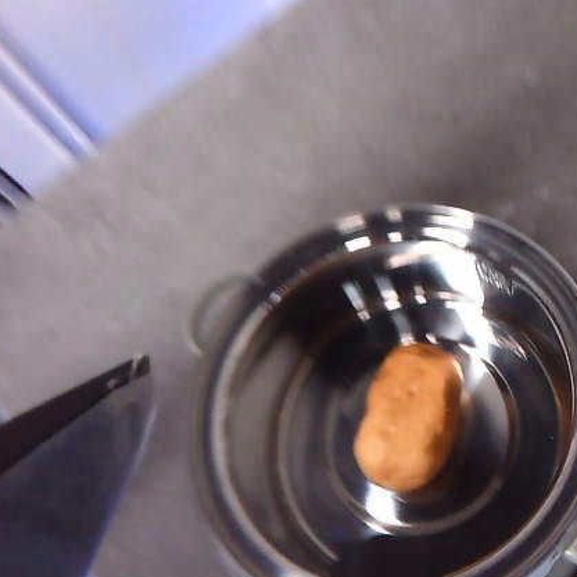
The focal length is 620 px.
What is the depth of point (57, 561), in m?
0.095
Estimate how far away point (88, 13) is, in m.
1.219
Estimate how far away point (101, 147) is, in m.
0.736
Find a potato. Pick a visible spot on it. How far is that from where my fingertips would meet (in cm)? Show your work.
Where the fingertips would meet: at (375, 372), depth ~ 13.4 cm
Potato: at (409, 426), depth ~ 36.1 cm
Ahead = object depth - fingertip depth = 36.1 - 13.4 = 22.7 cm
Right of the fingertips ~ 2.0 cm
Down from the fingertips ~ 7.5 cm
Distance = sqrt(ahead**2 + right**2 + down**2) = sqrt(22.7**2 + 2.0**2 + 7.5**2) = 24.0 cm
